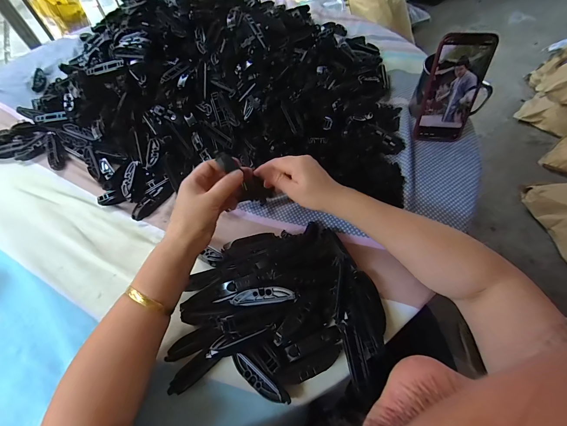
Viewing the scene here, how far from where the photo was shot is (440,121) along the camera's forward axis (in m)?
0.469

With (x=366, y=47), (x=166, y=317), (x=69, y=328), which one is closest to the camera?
(x=166, y=317)

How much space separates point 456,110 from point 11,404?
725 millimetres

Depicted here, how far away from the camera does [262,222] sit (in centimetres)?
41.8

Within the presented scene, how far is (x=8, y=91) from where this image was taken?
0.660 m

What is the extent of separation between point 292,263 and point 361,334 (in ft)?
0.362

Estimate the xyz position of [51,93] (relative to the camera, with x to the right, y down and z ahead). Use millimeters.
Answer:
(-476, -245, 559)

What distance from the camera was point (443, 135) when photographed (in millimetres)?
479

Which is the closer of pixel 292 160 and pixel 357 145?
pixel 292 160

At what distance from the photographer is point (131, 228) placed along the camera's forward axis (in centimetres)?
42.3

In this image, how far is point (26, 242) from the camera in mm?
420

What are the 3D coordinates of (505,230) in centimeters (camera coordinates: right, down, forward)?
(102.1, 7.9, 125.6)

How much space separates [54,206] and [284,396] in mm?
468

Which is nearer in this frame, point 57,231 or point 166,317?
point 166,317

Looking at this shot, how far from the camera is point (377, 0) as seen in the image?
1.833 meters

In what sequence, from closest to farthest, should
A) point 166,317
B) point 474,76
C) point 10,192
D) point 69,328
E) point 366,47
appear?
1. point 166,317
2. point 69,328
3. point 474,76
4. point 10,192
5. point 366,47

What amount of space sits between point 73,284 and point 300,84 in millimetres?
451

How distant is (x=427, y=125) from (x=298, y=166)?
27.5 centimetres

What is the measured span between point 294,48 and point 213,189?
332mm

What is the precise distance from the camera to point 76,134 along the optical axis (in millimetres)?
511

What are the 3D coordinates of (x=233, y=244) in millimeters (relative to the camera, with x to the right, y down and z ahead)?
(-70, 44, 380)

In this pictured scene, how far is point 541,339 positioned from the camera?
25.0cm

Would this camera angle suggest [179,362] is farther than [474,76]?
No
